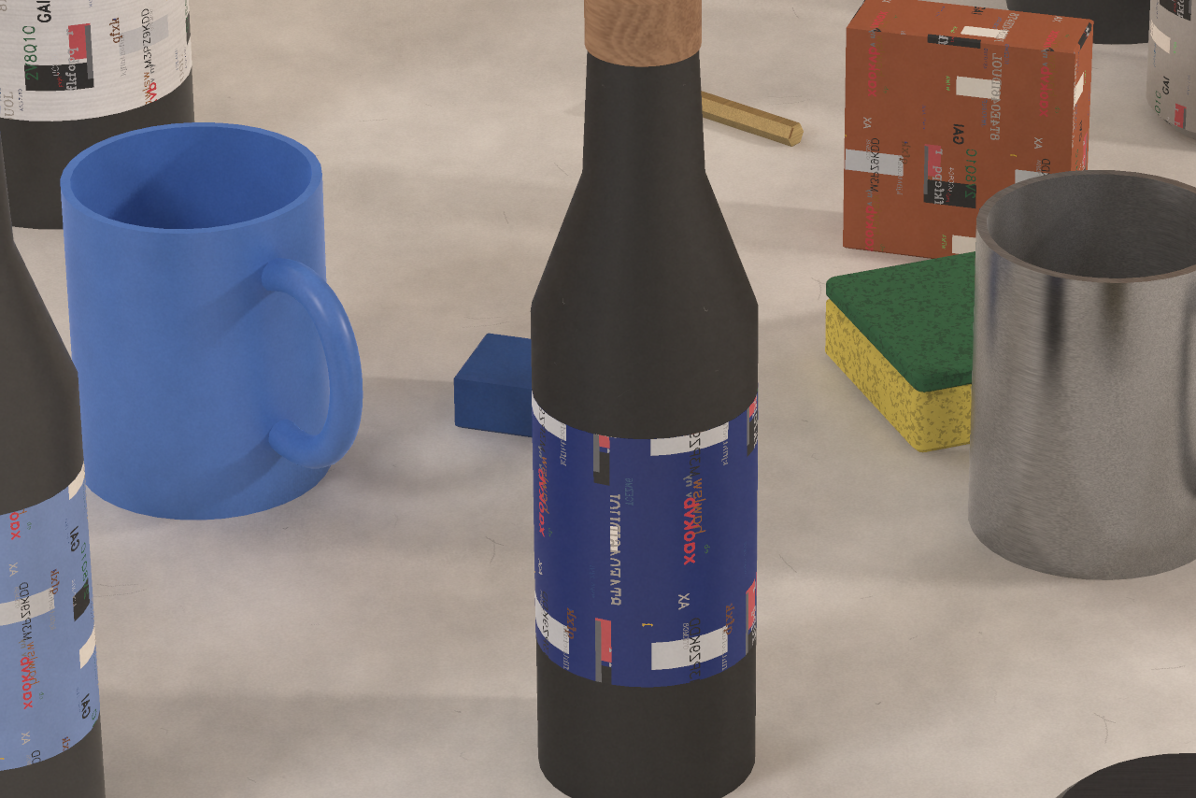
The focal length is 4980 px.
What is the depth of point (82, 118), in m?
1.656
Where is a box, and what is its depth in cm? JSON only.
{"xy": [955, 117], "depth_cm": 162.1}
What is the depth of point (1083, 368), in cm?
142.7
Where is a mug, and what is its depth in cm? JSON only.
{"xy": [205, 321], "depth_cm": 146.4}
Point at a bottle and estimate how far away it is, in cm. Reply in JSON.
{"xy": [645, 439], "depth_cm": 129.4}
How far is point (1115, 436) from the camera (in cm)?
143.6
